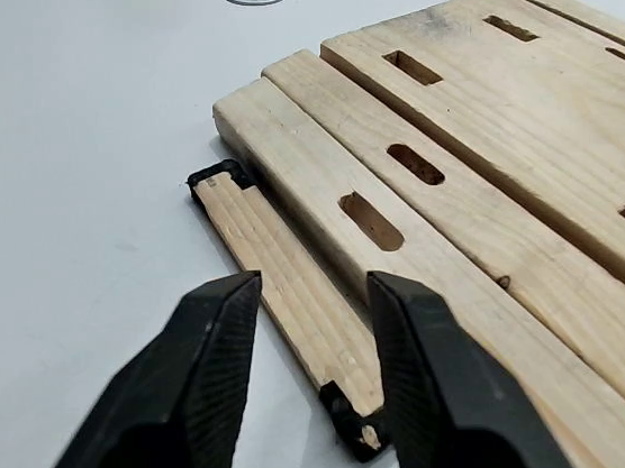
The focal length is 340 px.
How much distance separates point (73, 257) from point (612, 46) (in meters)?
0.321

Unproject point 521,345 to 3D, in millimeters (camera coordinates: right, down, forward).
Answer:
(64, 34, 103)

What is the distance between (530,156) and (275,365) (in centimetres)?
13.9

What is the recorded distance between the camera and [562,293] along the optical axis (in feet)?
0.373

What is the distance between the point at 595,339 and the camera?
104mm

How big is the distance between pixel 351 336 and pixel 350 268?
0.080 feet

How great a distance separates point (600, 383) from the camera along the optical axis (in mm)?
96

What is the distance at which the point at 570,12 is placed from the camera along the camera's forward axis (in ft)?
0.799

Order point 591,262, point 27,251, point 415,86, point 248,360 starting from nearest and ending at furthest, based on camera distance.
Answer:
point 248,360 → point 591,262 → point 27,251 → point 415,86

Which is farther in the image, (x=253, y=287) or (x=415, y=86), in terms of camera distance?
(x=415, y=86)

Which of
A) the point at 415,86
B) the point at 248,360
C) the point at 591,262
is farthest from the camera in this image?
the point at 415,86

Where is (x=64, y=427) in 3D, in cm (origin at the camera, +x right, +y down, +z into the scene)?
(-8.1, 6.3, 10.6)

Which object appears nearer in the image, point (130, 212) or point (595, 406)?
point (595, 406)

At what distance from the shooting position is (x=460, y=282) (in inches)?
4.57

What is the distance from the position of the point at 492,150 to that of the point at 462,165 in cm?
1.5

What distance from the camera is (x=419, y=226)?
0.430ft

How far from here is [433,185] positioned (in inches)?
5.71

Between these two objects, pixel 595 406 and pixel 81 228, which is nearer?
pixel 595 406

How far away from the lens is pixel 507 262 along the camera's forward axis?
0.121m

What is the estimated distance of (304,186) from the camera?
0.478 ft

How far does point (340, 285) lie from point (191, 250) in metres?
0.068

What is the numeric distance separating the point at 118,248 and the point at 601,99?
9.73 inches

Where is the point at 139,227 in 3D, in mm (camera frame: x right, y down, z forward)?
(-79, -3, 156)
